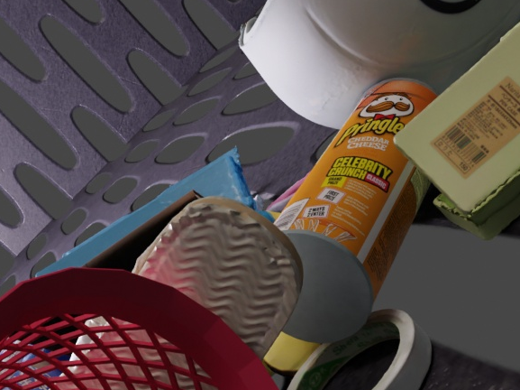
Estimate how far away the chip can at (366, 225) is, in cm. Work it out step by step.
Edges: (411, 79), (289, 336)
Physical size across the line of sight ≈ 18.3 cm
Size in pixels = √((411 - 289)² + (336 - 79)²) = 284 px
Focal length ≈ 830 px
Distance = focal length × physical size / size in pixels = 830 × 18.3 / 284 = 53.5 cm
